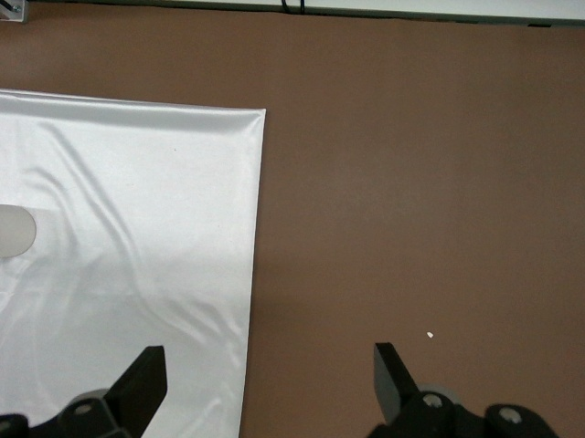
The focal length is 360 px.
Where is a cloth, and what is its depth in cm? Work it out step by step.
Position in the image: (139, 192)
Opposite edges: (6, 258), (251, 276)
Span in pixels = √((251 − 6)² + (276 − 258)²) = 246 px
Physical span ≈ 42.6 cm
Distance = focal length × physical span / span in pixels = 360 × 42.6 / 246 = 62.3 cm
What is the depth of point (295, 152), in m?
0.591
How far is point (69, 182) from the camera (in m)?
0.601
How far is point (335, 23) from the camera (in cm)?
58.9
